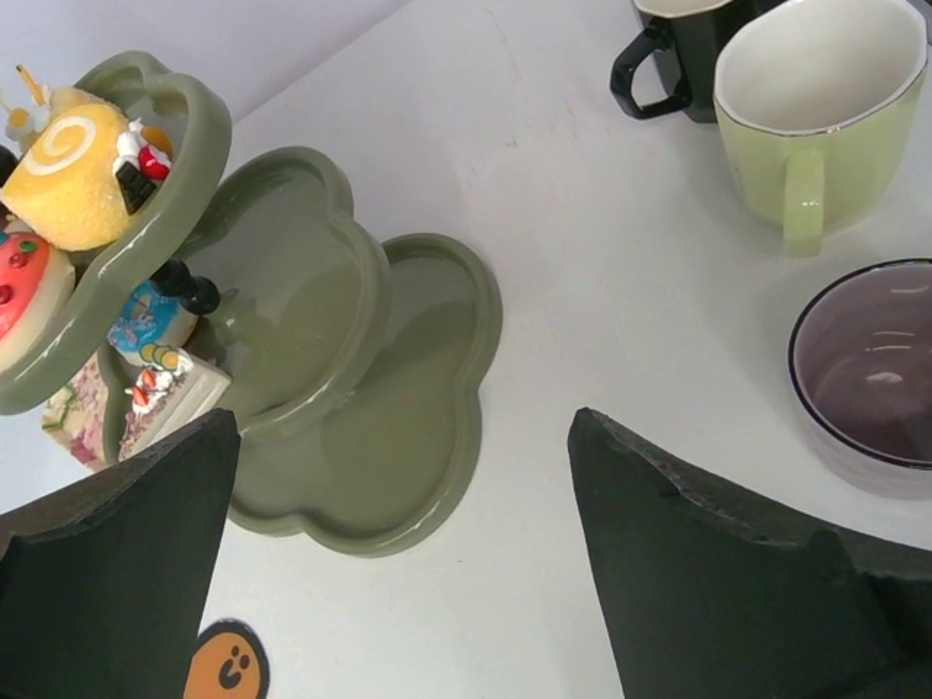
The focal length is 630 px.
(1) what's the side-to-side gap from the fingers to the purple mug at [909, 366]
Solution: 24.5cm to the right
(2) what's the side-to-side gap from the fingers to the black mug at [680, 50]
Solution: 15.8cm to the right
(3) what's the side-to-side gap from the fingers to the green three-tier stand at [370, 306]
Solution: 1.9cm to the left
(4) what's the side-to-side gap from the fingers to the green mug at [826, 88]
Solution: 21.6cm to the right
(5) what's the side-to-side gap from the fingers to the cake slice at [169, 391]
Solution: 13.2cm to the left
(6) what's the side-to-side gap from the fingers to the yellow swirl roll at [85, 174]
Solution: 12.8cm to the left
